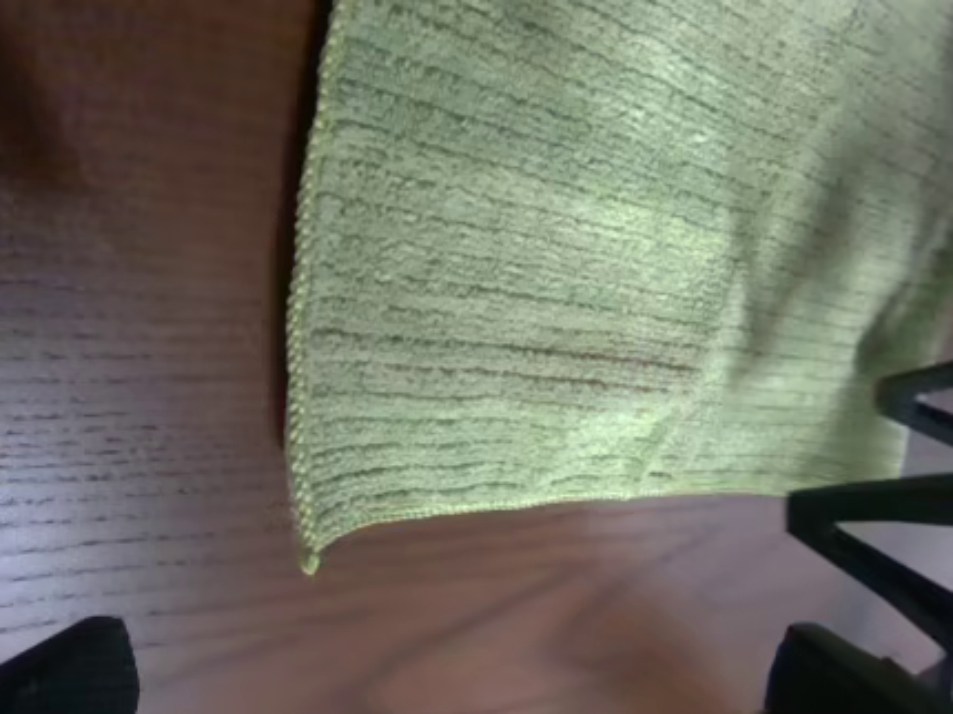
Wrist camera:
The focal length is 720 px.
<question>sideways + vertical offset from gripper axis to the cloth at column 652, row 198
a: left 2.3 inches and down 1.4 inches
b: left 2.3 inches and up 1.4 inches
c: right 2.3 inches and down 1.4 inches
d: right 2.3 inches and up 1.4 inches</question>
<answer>d</answer>
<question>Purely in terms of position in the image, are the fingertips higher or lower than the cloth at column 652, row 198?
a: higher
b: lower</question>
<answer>b</answer>
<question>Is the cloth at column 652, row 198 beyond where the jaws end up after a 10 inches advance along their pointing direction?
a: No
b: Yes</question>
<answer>a</answer>
